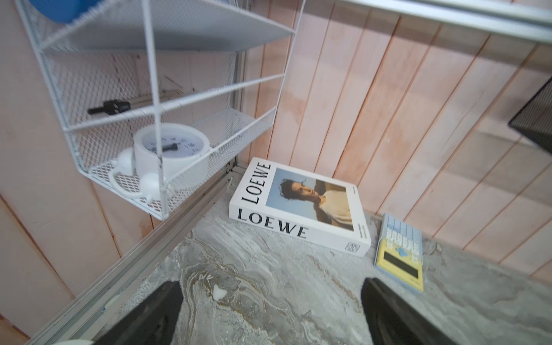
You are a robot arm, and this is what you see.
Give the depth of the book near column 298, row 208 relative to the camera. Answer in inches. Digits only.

14.5

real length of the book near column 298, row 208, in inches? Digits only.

10.2

